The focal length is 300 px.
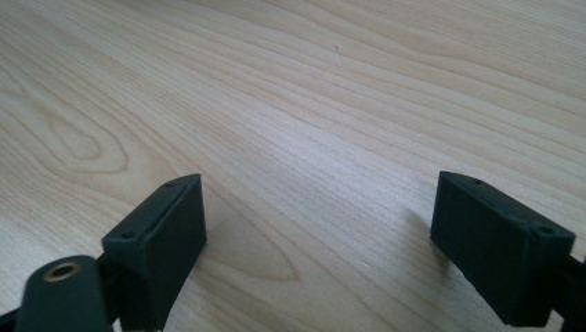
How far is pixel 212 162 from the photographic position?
0.115m

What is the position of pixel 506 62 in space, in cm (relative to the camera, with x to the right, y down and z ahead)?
(10.2, -4.9, 14.2)

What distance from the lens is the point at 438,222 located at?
0.090 m

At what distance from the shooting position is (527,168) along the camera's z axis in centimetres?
11.3

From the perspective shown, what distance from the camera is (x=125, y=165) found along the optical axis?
11.5 cm

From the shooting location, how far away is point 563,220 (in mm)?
103

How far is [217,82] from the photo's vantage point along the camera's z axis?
0.448 feet

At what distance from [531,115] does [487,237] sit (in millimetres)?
91

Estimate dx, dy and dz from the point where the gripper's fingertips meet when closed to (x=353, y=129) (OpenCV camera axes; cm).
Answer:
(1.6, -2.1, 1.0)

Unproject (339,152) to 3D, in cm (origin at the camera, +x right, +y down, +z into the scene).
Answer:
(1.8, -0.5, 11.7)

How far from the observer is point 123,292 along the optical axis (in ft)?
0.188

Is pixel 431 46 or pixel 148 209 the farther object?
pixel 431 46

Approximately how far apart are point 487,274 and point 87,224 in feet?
0.392

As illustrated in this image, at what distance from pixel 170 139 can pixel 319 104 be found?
6.3cm

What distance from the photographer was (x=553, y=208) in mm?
105

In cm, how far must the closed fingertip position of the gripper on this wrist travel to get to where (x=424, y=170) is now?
4.1

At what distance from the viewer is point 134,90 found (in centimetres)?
13.4

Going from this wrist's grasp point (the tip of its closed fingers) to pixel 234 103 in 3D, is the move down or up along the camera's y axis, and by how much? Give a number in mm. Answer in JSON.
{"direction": "up", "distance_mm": 34}

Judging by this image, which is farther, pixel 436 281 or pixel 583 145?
pixel 583 145

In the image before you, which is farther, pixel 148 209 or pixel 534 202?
pixel 534 202

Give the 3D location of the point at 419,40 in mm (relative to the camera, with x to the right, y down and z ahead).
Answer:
(64, -63, 150)

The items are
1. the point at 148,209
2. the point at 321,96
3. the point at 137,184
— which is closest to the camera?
the point at 148,209

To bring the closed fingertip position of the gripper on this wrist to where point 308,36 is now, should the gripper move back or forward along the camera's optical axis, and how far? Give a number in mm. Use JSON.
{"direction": "forward", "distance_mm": 40}

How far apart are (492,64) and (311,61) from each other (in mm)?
86

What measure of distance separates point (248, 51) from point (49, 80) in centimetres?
9.3

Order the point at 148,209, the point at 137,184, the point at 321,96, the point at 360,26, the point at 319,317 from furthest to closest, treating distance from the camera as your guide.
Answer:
the point at 360,26 → the point at 321,96 → the point at 137,184 → the point at 319,317 → the point at 148,209

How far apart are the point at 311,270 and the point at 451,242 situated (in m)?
0.041
